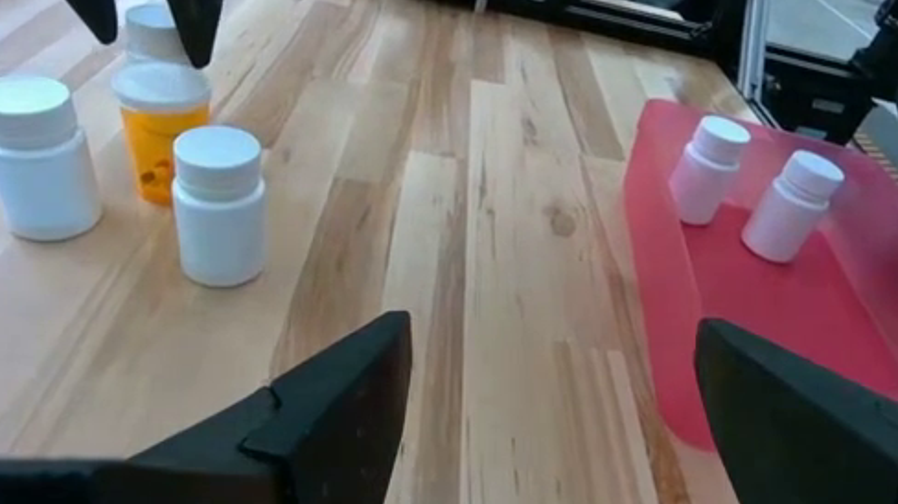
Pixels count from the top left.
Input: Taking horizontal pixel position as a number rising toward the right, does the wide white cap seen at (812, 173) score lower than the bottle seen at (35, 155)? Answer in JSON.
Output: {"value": "no"}
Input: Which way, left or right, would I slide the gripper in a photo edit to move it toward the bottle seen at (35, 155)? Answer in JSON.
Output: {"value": "left"}
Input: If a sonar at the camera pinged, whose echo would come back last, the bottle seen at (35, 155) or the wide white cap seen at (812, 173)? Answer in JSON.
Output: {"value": "the wide white cap"}
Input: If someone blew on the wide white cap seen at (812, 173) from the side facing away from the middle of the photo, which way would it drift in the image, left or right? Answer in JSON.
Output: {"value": "left"}
